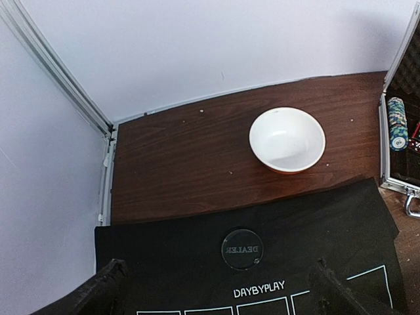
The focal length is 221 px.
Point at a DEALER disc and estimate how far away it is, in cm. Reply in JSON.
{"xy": [241, 249], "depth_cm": 30.0}
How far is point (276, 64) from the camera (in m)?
0.42
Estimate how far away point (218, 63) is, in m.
0.41
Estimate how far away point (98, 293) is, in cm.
6.7
